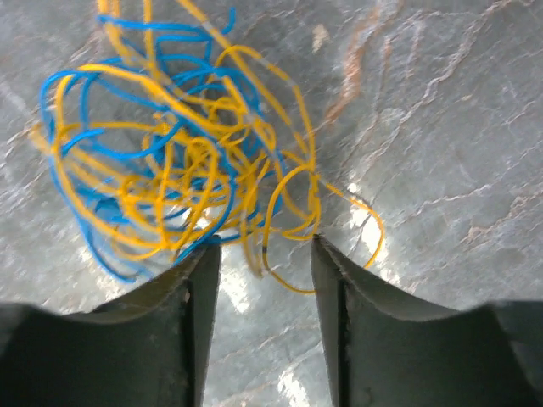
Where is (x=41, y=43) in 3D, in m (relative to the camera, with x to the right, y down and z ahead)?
(-0.107, -0.075, 0.154)

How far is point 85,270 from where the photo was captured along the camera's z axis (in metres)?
0.185

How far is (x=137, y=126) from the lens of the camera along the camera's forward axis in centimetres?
16.0

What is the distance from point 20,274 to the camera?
189mm

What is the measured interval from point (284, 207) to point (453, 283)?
9.5 centimetres

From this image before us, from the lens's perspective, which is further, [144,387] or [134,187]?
[134,187]

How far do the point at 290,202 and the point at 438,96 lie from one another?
0.268 ft

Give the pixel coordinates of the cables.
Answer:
[179,170]

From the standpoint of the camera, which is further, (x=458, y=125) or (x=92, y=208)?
(x=92, y=208)

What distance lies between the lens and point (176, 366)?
7.8cm

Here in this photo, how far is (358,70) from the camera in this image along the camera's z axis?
14.6 cm

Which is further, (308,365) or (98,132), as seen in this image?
(308,365)

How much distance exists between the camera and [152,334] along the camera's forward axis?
0.062 metres

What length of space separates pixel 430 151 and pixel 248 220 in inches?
3.62

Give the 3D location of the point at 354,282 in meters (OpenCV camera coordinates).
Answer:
(0.023, 0.022, 0.091)

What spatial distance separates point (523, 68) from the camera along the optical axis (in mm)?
140

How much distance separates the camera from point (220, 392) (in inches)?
7.85

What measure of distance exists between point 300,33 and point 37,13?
4.77 inches
